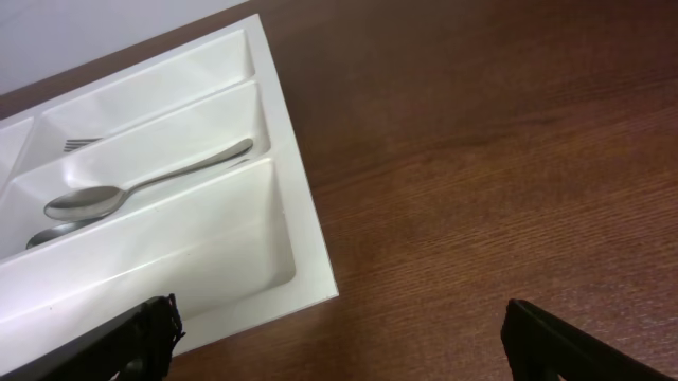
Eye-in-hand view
What is the current distance between the fingertips and the spoon at x=90, y=202?
=> approximately 308 millimetres
